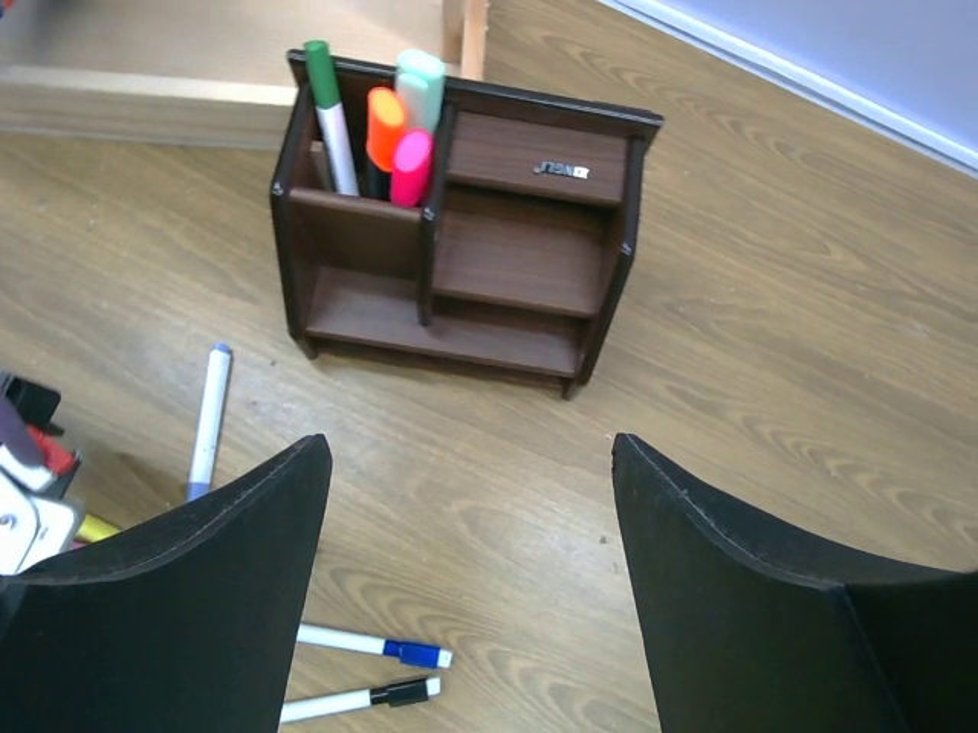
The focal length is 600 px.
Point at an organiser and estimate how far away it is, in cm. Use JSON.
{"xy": [505, 274], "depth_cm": 34.3}
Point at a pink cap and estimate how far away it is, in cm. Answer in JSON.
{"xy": [413, 156], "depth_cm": 28.4}
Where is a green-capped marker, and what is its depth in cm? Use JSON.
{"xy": [321, 67], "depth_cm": 29.8}
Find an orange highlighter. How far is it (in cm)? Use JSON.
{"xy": [385, 110], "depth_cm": 29.0}
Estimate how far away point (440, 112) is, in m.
0.316
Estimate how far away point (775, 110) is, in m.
0.507
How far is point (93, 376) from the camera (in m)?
0.394
